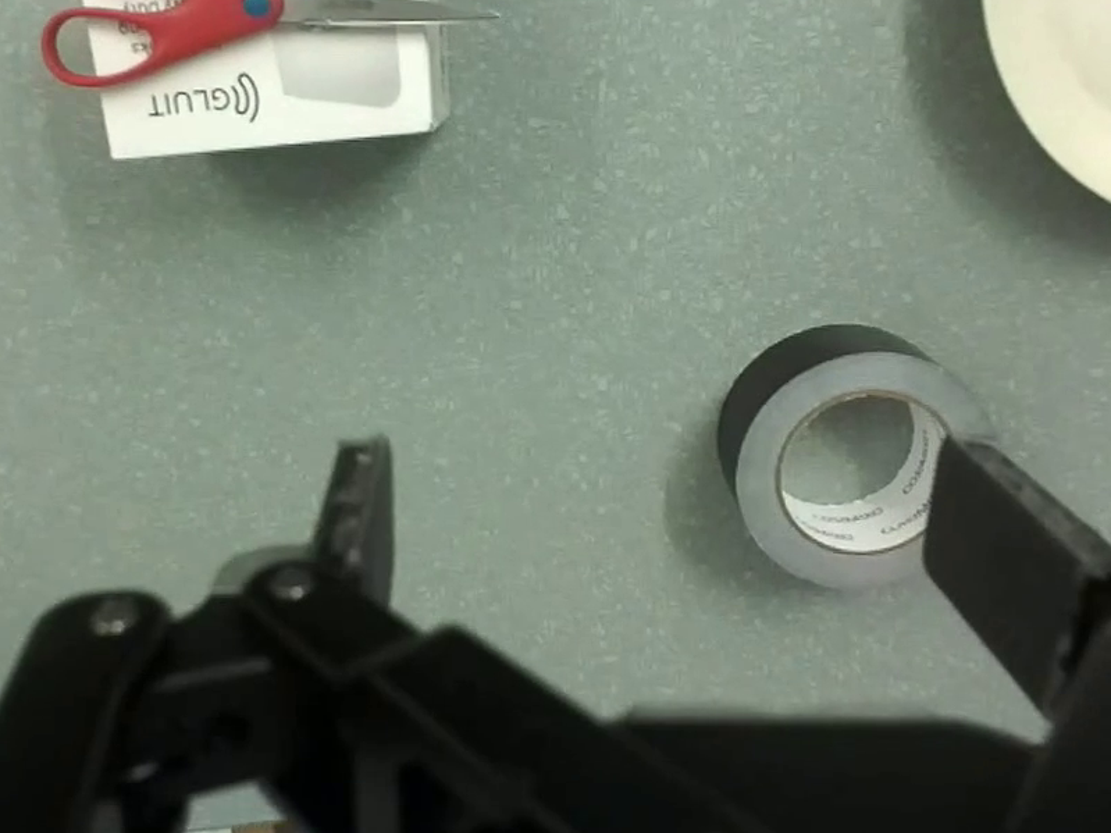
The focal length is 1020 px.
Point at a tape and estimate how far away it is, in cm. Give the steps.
Location: (847, 545)
Opposite edges: (780, 565), (899, 338)
Size in the image = √((899 - 780)² + (565 - 338)²) = 256 px
Physical size ≈ 12.0 cm
Distance from the camera = focal length · physical size / size in the image = 1020 · 12.0 / 256 = 47.8 cm
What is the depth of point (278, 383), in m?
0.537
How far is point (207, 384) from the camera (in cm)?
54.0
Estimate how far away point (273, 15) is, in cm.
38.6
